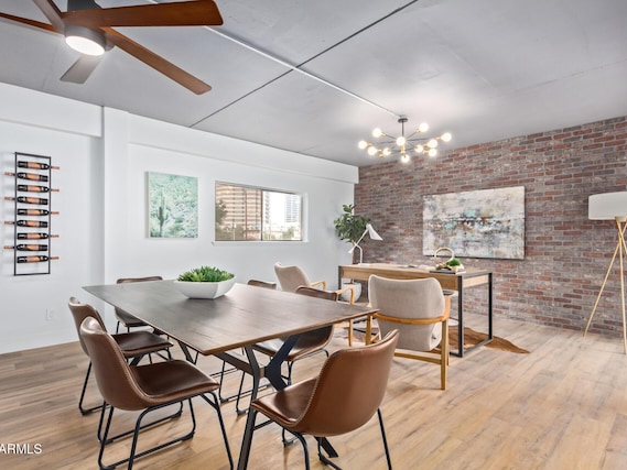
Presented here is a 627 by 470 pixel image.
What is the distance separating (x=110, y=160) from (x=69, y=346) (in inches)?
80.6

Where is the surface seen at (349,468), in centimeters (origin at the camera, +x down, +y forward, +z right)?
(118, 178, 18)

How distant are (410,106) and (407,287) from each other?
2067mm

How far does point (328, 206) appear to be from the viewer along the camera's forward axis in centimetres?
663

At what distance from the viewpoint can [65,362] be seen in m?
3.24

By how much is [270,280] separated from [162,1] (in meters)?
4.14

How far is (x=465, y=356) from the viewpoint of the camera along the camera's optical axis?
344 cm

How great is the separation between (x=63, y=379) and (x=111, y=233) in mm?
1618

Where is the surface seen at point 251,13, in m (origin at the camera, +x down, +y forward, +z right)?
(-1.39, 2.22, -0.39)

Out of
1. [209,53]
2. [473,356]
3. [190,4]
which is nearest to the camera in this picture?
[190,4]

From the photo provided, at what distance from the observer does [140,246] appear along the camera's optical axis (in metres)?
4.29

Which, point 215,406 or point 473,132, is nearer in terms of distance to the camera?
point 215,406

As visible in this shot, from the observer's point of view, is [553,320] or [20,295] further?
[553,320]

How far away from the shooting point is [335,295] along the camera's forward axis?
2.54 m

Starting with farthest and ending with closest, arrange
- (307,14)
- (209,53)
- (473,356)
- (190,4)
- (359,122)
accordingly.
(359,122) > (473,356) > (209,53) > (307,14) > (190,4)

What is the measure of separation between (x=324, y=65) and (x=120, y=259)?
10.0 ft

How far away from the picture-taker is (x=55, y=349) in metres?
3.60

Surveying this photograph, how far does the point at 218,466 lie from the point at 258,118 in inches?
139

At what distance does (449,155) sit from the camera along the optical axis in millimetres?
5616

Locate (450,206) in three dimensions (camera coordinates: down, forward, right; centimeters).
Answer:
(-45, 555, 216)

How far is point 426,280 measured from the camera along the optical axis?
9.04ft

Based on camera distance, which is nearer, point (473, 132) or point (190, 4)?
point (190, 4)

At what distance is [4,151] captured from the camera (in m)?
3.48
